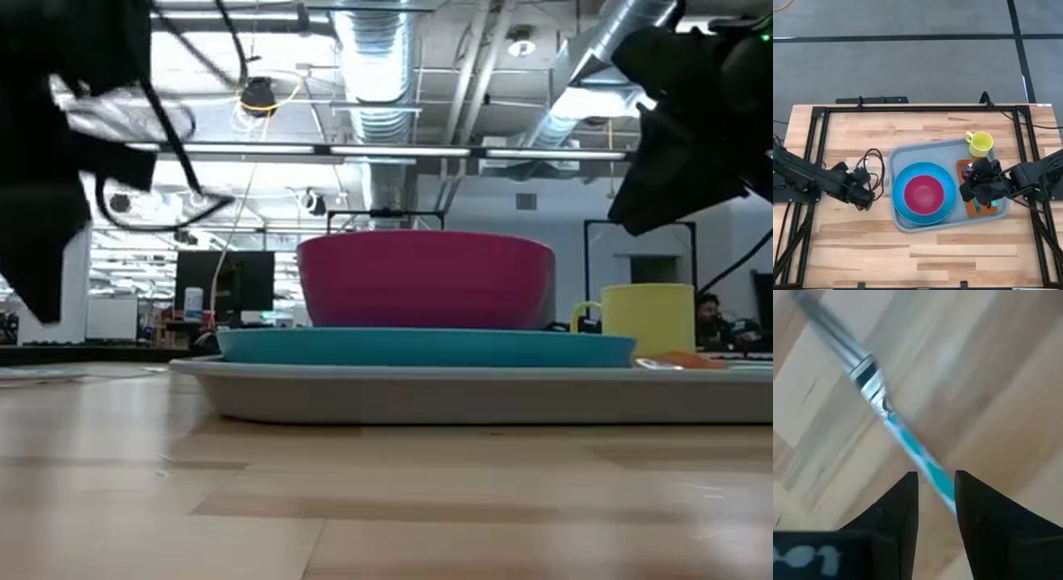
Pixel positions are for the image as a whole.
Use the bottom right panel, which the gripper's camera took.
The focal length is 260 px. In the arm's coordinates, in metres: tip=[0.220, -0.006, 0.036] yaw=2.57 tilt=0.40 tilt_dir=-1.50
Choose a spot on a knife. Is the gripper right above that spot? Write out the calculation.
Knife: pixel (877, 402)
Spot straight below the gripper: (953, 465)
Offset right in the picture ≈ -0.049 m
Offset up in the picture ≈ 0.040 m
Picture right, in the arm's axes = (cos(yaw), sin(yaw)) = (cos(2.57), sin(2.57)) = (-0.841, 0.541)
Picture up, in the arm's axes = (-sin(yaw), cos(yaw)) = (-0.541, -0.841)
Move = offset right × picture right + offset up × picture up = -0.049 × (-0.841, 0.541) + 0.040 × (-0.541, -0.841) = (0.020, -0.060) m
Target = tip + move = (0.220, -0.006) + (0.020, -0.060) = (0.240, -0.066) m
Distance to move = √(0.020² + (-0.060)²) = 0.063 m
Lined up (within 0.02 m)? 0.063 ≥ 0.02, so no
